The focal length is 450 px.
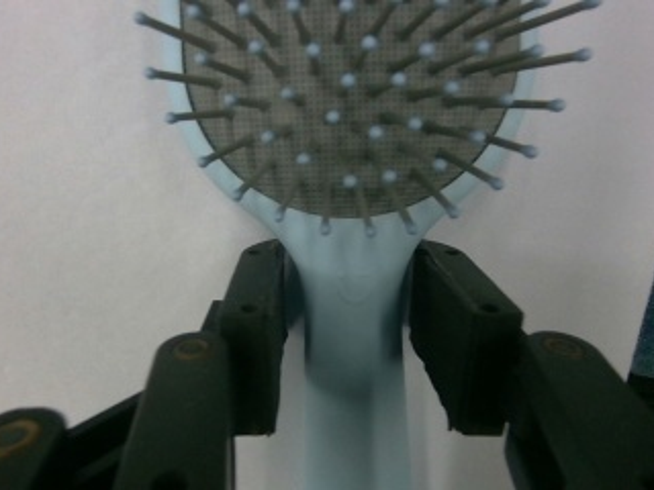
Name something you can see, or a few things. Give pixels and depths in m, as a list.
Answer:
- handle (350, 329): 0.088 m

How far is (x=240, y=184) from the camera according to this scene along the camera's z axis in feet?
0.27

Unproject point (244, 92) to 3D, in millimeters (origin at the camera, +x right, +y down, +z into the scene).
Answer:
(-15, -28, 80)

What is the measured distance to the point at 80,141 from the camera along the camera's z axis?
106mm

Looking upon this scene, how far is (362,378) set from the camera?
8.9cm

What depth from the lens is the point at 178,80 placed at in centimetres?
7.9

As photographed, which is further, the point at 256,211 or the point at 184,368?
the point at 256,211

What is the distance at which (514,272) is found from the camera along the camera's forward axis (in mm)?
114

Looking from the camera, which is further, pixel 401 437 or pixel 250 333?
pixel 401 437

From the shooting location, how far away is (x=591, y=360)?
0.06 m

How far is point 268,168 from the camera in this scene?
3.27 inches

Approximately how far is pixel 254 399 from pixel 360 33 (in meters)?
0.06

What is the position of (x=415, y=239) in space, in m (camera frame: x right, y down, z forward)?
(0.017, -0.001, 0.087)

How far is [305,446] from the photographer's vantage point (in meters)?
0.10

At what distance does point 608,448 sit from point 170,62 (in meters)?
0.09

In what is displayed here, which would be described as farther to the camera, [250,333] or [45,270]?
[45,270]

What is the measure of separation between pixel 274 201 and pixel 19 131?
0.07 metres
